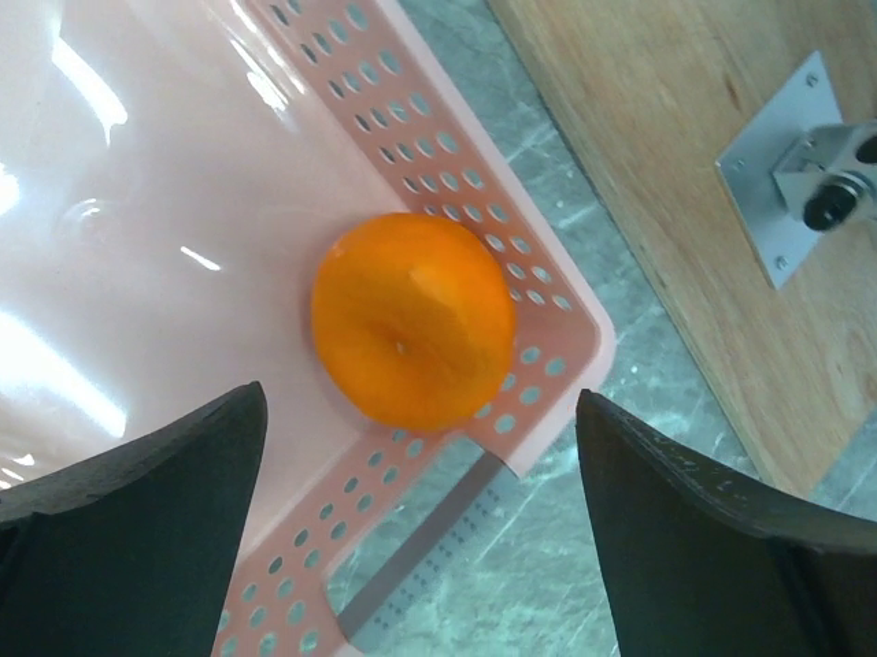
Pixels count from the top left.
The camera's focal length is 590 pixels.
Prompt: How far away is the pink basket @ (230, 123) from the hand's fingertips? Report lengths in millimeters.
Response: around 139 mm

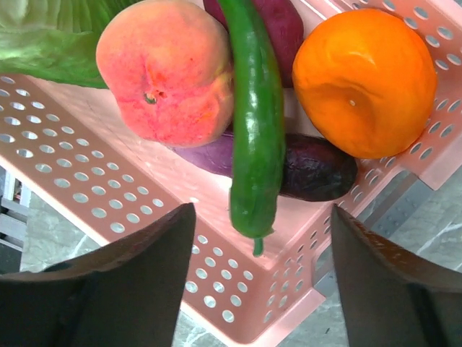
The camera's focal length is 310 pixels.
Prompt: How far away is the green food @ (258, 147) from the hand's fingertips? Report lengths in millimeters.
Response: around 36 mm

